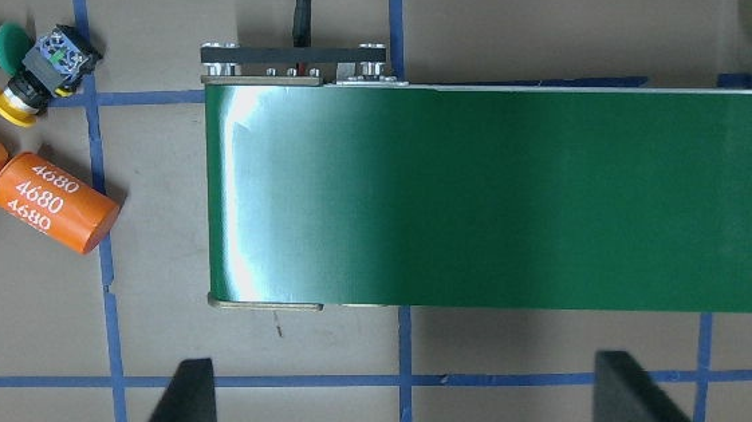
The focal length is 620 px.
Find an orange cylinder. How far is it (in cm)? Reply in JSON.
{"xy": [32, 189], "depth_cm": 45.8}
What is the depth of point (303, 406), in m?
0.518
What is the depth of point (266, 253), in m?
0.422
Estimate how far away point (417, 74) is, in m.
0.470
